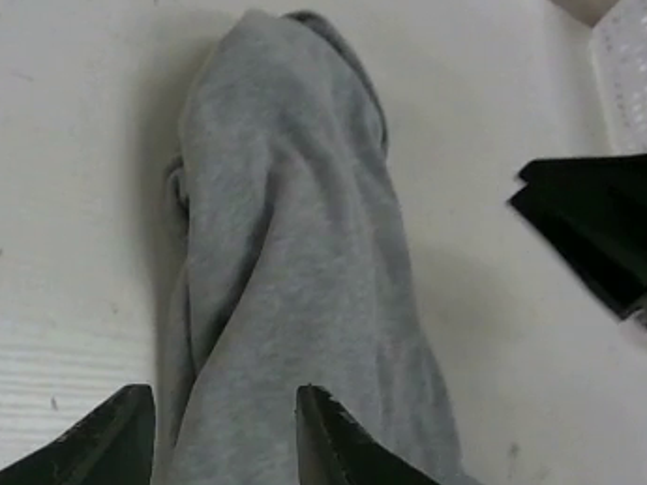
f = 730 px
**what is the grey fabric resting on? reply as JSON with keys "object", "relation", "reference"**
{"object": "grey fabric", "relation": "on", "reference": "white surface"}

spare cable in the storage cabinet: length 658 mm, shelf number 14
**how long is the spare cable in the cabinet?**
The spare cable is 658 mm long.

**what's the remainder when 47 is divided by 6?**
The remainder is 5.

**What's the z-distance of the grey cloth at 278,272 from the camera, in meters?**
In camera coordinates, the grey cloth at 278,272 has a depth of 0.324 meters.

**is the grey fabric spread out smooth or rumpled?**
rumpled, with creases

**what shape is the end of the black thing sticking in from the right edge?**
angular, with pointed tips

